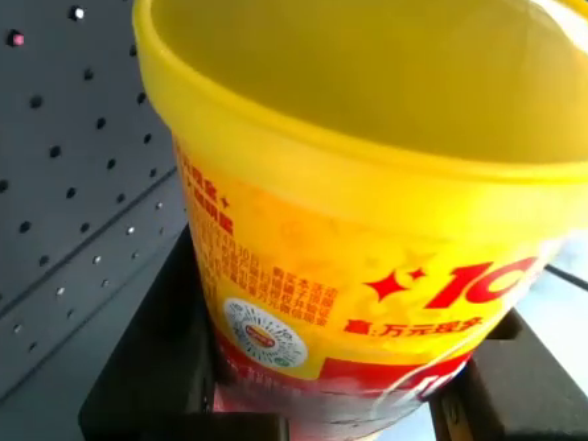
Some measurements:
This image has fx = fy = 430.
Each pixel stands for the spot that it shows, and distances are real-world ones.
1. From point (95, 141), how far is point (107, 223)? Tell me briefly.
Roughly 0.052 meters.
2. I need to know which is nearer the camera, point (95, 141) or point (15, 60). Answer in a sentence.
Point (15, 60) is closer to the camera.
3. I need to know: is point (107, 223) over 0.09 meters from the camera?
yep
